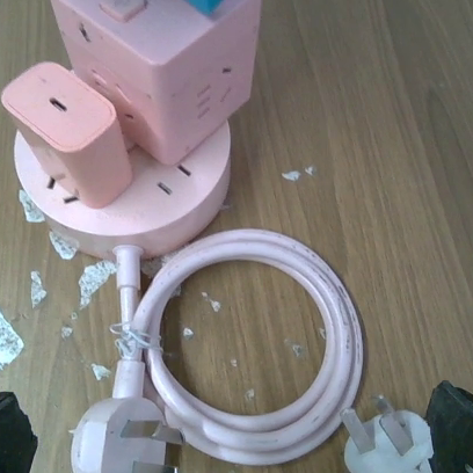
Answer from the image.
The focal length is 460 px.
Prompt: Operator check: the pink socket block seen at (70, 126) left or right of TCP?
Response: left

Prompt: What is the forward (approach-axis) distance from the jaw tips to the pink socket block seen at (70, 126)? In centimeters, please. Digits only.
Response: 9.6

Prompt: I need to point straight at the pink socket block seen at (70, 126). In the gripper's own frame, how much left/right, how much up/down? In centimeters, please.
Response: left by 5.7 and up by 4.3

